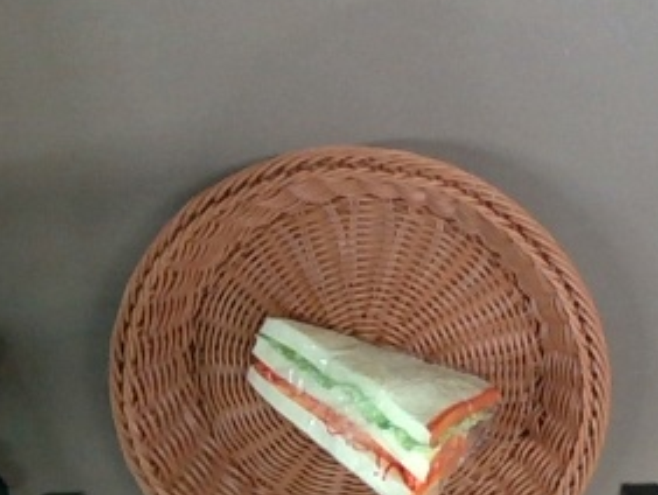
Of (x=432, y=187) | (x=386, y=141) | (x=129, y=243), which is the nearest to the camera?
(x=432, y=187)

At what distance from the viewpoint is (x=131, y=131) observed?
1.883 ft

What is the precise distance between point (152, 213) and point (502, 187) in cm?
21.8

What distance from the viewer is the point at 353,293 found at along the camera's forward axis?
571 mm

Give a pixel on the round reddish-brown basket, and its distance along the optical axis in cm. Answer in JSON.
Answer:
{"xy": [208, 328], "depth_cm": 58.8}

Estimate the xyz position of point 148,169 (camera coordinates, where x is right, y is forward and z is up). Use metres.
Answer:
(-0.109, 0.578, 0.049)

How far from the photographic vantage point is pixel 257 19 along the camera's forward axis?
54.3 centimetres

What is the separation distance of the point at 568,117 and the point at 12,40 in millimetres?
337

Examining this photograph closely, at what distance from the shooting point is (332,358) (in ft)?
1.721

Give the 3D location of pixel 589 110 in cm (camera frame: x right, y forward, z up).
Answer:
(15.7, 52.7, 8.2)

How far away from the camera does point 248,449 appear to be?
608mm

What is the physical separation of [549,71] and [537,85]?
11mm

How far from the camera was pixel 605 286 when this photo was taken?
55.4cm

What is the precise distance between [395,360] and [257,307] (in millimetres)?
98

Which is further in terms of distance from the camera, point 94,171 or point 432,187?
point 94,171

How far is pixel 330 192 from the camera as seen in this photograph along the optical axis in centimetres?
54.4

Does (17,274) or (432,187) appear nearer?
(432,187)

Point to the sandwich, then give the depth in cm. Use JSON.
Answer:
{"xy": [372, 407], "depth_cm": 49.7}

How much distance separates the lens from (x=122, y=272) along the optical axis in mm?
599
